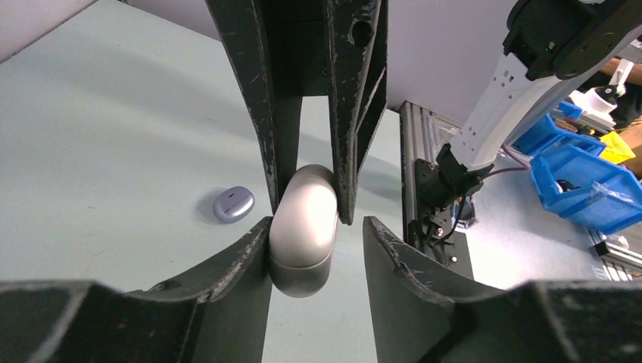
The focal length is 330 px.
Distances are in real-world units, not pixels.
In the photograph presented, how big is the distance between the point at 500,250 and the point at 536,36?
439 mm

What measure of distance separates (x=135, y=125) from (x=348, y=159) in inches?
19.74

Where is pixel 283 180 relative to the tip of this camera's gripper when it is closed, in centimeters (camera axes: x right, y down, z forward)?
(-1.7, -2.0, 0.4)

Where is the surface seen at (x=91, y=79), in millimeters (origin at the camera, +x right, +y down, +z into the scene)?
(-391, -173, 545)

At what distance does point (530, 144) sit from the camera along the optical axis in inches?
35.20

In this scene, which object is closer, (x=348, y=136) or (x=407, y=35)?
(x=348, y=136)

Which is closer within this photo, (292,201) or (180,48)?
(292,201)

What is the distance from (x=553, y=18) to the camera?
33.9cm

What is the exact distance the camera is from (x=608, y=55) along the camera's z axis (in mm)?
345

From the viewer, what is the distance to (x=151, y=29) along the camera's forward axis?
0.673 meters

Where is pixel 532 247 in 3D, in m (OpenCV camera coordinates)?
(0.448, 0.141, 0.692)

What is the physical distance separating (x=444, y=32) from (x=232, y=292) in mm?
787

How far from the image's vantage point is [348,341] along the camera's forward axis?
44.1 cm

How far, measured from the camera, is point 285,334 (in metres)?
0.417

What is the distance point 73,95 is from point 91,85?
0.037 metres

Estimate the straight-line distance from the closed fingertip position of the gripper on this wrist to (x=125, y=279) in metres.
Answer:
0.351

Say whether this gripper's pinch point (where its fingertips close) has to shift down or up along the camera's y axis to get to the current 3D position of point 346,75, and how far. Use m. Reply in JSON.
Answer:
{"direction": "up", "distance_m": 0.061}

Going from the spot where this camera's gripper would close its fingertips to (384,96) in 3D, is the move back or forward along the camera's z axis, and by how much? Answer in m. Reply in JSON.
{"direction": "forward", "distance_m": 0.026}

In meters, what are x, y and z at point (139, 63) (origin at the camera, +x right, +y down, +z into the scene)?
(-0.344, -0.221, 0.605)

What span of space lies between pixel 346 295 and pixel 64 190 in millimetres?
409

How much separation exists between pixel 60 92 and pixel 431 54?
0.731m

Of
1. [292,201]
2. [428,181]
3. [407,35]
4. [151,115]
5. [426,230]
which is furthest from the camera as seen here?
[407,35]

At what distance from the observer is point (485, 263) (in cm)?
61.6

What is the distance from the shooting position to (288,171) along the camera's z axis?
0.521 ft

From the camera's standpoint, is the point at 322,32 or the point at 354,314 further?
the point at 354,314

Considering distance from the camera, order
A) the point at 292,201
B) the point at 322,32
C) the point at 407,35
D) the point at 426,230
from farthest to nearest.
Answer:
the point at 407,35
the point at 426,230
the point at 322,32
the point at 292,201

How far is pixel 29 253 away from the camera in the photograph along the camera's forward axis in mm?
371
